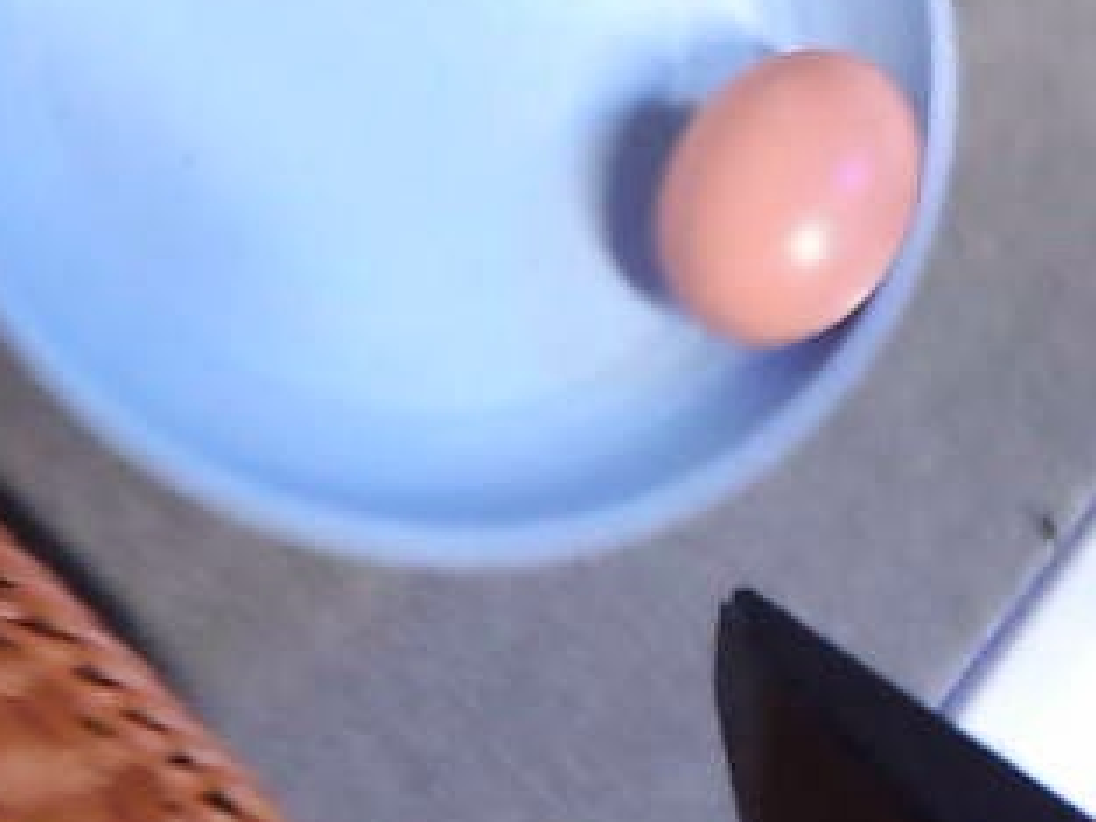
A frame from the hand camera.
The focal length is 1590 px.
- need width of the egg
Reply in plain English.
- The width of the egg is 0.045 m.
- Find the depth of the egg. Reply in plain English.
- From the lens, the egg is about 0.283 m away.
